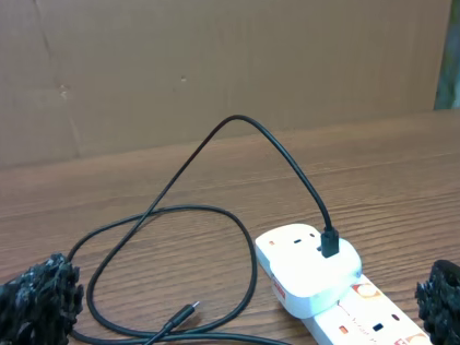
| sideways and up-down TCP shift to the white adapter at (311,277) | Right: 4.0 cm and down: 12.7 cm. |
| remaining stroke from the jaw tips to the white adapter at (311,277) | 12.8 cm. |
